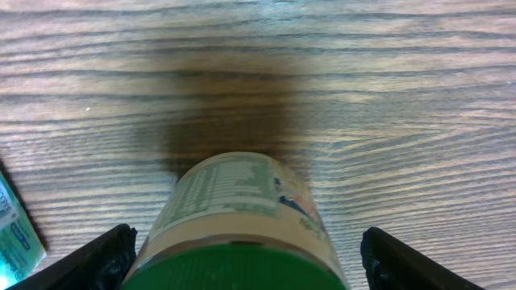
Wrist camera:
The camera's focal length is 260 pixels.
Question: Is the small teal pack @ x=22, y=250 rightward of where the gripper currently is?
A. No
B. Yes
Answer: A.

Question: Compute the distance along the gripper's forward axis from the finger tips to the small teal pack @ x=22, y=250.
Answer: 1.4 cm

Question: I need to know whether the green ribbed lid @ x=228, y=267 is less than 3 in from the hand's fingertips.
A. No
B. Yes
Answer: B.

